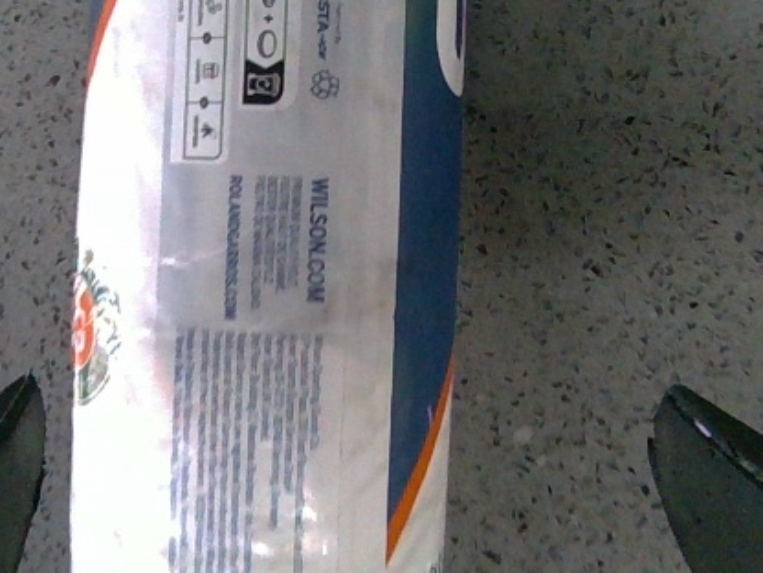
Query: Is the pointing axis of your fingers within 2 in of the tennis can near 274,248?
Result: yep
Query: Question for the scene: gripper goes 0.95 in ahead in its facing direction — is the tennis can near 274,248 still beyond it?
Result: nope
